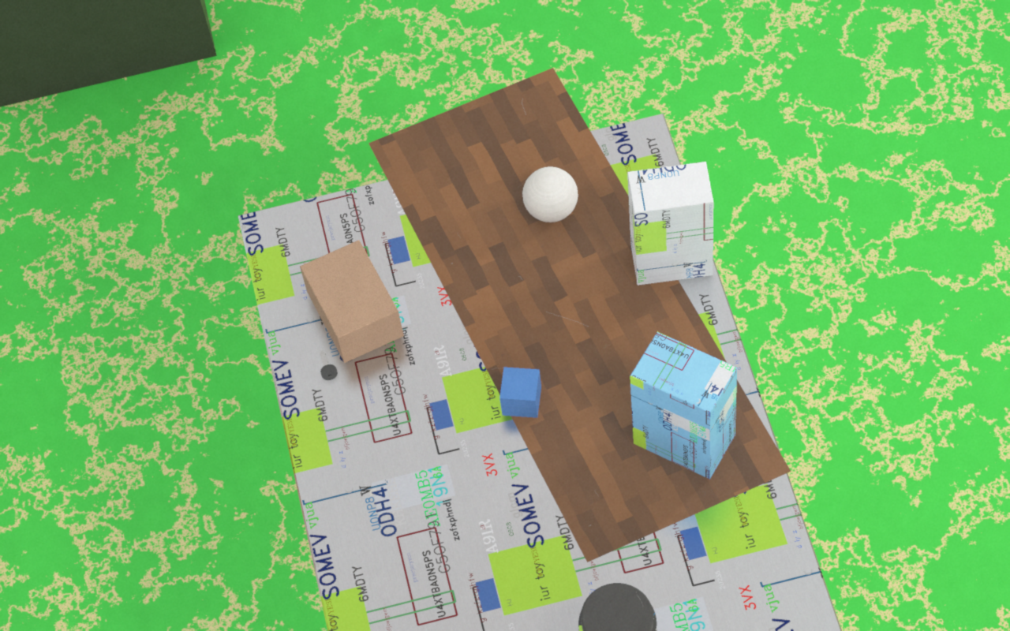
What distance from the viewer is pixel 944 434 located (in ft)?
11.406

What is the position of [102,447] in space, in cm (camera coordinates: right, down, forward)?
(-63.1, 20.7, 357.2)

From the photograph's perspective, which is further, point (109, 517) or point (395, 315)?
point (109, 517)

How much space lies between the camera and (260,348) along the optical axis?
3.644 metres

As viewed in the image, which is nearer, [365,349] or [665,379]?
[665,379]

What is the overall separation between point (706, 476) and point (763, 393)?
98.1 centimetres

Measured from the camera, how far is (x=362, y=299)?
266.0 centimetres

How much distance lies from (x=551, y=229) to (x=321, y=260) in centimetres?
28.5

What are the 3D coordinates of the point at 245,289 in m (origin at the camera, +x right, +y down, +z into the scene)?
(-0.423, -0.042, 3.703)

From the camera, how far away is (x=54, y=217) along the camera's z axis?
3804 mm

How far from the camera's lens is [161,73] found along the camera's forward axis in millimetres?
3943

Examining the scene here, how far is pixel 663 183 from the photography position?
8.511 ft

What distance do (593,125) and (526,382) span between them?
4.203ft

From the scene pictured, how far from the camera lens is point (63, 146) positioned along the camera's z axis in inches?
152.69

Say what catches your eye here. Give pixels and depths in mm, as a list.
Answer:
- key (327, 367): 2681 mm

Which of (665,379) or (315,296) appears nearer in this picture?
(665,379)

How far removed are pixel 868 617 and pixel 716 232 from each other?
70.7 centimetres

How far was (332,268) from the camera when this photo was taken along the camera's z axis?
2.685 m
